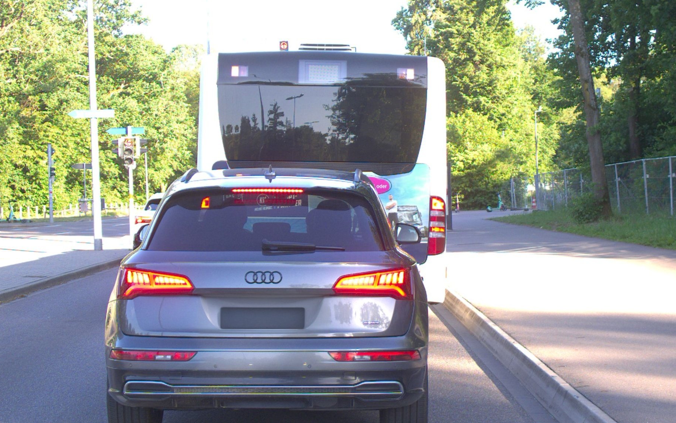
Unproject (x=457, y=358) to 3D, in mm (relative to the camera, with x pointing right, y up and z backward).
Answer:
(1078, -1324, -11509)

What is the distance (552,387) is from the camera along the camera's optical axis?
9315 millimetres

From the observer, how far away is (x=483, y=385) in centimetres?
999

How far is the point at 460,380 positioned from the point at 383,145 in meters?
3.07

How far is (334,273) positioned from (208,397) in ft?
3.10

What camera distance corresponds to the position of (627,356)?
10.2m

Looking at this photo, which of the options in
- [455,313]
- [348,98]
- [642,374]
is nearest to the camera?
[642,374]

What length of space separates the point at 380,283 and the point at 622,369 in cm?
331

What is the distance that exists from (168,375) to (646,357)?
4.70 metres

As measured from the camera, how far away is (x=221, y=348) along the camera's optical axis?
679cm

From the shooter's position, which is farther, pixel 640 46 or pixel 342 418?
pixel 640 46

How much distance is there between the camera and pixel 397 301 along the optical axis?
702 cm

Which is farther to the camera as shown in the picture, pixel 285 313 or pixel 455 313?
pixel 455 313

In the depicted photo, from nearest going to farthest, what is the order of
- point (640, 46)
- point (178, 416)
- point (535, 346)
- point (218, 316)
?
point (218, 316) → point (178, 416) → point (535, 346) → point (640, 46)

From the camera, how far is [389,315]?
6927 millimetres

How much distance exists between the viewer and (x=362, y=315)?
6894mm

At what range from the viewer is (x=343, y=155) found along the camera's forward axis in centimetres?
1257

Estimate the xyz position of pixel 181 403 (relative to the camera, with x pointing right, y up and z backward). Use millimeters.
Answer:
(-838, -1019, -6799)

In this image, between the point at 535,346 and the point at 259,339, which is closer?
the point at 259,339

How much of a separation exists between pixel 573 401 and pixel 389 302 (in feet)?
6.66

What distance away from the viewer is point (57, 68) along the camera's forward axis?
228 ft

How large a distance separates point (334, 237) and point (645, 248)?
19998 millimetres

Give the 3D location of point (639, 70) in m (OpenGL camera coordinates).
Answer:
(10.94, 5.09, -46.14)
